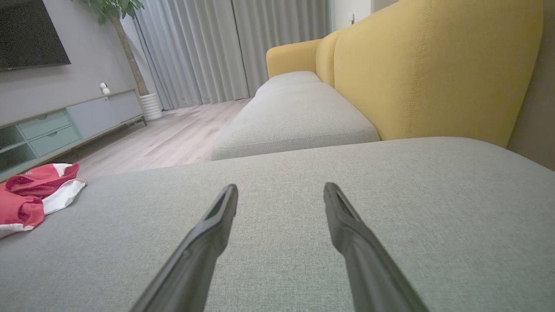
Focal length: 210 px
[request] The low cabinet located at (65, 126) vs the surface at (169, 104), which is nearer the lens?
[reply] The low cabinet located at (65, 126).
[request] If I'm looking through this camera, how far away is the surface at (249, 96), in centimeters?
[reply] 382.7 centimeters.
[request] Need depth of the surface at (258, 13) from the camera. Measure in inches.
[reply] 125.9 inches.
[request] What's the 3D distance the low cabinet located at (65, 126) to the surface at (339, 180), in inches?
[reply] 104.2 inches.
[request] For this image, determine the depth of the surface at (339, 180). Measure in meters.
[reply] 0.324 meters.
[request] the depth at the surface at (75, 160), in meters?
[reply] 2.059 meters.
